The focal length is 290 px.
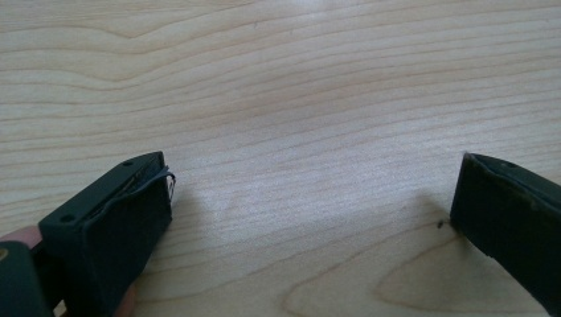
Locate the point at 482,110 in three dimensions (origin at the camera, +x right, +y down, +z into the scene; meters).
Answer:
(0.082, -0.020, 0.116)

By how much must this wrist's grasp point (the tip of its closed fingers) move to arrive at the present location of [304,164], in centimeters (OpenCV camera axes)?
(-0.1, -0.5, -0.6)

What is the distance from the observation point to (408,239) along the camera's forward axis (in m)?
0.097

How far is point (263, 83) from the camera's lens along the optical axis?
0.121 meters

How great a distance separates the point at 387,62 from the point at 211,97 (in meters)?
0.078

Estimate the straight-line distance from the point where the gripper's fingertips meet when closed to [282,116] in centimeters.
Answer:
2.6

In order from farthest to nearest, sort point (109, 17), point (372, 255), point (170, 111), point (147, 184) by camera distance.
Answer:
point (109, 17)
point (170, 111)
point (372, 255)
point (147, 184)

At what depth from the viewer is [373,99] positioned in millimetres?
118

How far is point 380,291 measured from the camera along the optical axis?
0.296 ft

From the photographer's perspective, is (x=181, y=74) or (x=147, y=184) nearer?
(x=147, y=184)

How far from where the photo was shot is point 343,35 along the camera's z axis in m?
0.132

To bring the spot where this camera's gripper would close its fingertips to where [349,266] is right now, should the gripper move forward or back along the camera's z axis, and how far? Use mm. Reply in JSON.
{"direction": "back", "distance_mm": 20}

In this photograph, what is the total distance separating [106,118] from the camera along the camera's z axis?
0.115m

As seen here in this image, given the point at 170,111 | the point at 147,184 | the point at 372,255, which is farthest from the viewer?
the point at 170,111

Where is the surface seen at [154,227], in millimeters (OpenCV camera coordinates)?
(-34, 19, 77)

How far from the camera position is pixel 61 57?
0.127 metres

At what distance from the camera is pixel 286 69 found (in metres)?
0.124

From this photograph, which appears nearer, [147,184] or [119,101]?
[147,184]

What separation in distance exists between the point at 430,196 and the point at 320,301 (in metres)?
0.053

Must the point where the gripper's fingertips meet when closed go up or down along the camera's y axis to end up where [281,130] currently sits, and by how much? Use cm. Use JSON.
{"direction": "up", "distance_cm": 1.9}

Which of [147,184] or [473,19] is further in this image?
[473,19]

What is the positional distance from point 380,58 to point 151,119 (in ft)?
0.331

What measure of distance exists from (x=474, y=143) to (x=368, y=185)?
0.153 ft

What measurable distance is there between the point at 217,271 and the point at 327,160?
5.4cm

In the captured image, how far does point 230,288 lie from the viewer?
0.091 meters

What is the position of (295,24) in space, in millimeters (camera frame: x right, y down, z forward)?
(7, -63, 135)
